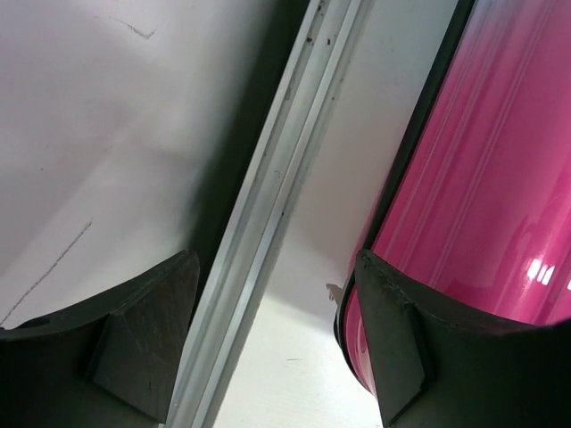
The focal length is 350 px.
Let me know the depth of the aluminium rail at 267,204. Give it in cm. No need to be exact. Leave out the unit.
36
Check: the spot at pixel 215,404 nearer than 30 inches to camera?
Yes.
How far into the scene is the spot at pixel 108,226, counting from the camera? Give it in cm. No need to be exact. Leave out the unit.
21
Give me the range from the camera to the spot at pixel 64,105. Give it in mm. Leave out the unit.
140
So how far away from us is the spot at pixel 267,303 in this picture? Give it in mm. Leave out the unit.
346
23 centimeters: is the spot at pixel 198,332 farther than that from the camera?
Yes.
